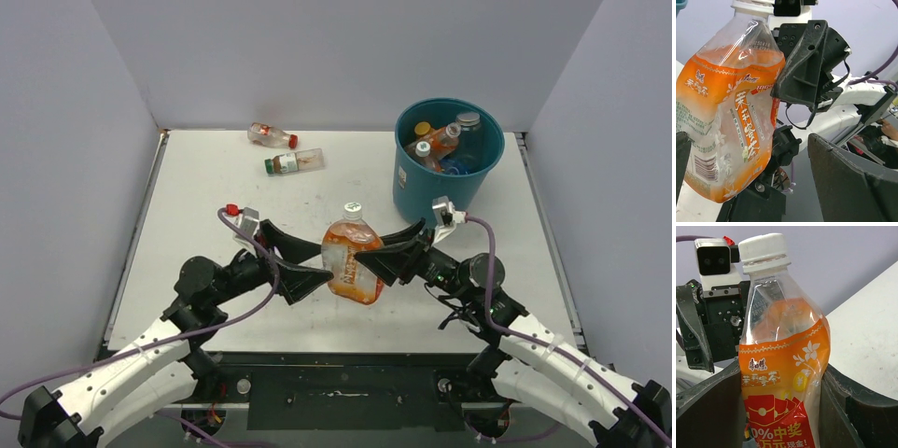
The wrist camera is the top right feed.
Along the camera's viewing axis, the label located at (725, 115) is 14.1cm out.
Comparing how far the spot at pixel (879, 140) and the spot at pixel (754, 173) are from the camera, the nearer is the spot at pixel (754, 173).
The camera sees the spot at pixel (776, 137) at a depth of 51.6cm.
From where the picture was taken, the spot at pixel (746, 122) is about 16.9cm away.
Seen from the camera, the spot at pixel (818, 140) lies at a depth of 12.9cm.
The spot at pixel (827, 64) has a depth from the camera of 32.7cm.
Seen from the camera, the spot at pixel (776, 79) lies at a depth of 18.7cm.
